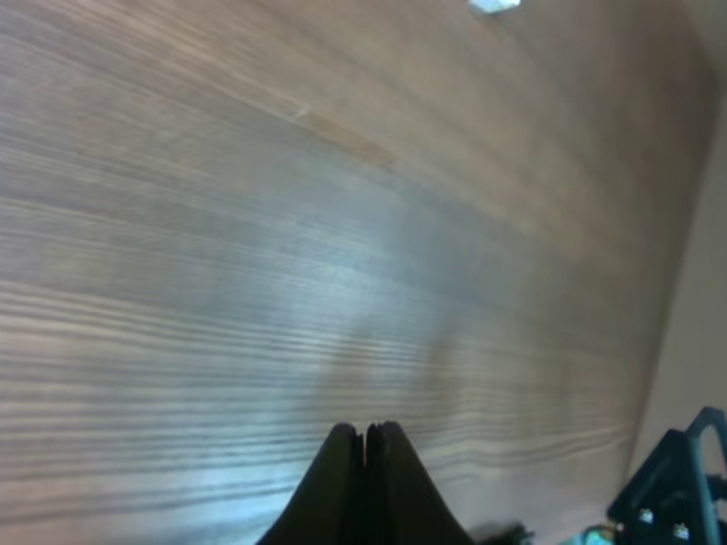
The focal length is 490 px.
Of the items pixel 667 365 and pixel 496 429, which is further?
pixel 667 365

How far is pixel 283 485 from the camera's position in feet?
1.117

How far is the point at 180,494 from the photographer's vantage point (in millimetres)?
289

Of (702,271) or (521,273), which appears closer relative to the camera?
(521,273)

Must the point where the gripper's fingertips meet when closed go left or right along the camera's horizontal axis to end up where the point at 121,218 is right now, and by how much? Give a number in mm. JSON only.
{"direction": "left", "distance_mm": 119}

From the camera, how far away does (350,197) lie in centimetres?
33.7

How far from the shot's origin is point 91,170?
23.1cm

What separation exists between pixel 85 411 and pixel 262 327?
104 millimetres

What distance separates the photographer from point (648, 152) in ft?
2.231

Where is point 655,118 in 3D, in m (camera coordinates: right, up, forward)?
(0.404, 0.213, 0.672)

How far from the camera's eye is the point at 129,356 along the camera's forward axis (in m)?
0.257

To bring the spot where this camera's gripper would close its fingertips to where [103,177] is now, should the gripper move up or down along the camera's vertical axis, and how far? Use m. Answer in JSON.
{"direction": "up", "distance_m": 0.079}

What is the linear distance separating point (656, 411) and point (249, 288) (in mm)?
831

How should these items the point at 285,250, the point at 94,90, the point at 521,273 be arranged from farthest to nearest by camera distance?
the point at 521,273
the point at 285,250
the point at 94,90

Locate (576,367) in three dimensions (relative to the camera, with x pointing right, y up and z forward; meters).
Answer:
(0.277, -0.123, 0.634)

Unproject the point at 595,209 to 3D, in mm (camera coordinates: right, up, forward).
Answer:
(285, 77, 597)

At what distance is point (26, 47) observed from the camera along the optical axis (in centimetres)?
20.7

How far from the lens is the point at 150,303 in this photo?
0.851 ft

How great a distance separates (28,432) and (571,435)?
63.8 cm

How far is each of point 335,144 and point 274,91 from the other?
53 millimetres

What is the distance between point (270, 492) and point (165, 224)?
19.5 cm

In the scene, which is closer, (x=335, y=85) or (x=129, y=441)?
(x=129, y=441)

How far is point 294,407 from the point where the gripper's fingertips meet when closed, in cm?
25.1

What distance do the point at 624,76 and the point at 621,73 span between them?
1.1 centimetres

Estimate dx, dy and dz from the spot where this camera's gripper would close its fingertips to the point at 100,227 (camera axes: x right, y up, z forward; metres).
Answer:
(-0.127, 0.055, 0.142)

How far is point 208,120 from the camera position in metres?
0.264

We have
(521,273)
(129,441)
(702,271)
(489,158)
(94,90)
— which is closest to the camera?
(94,90)
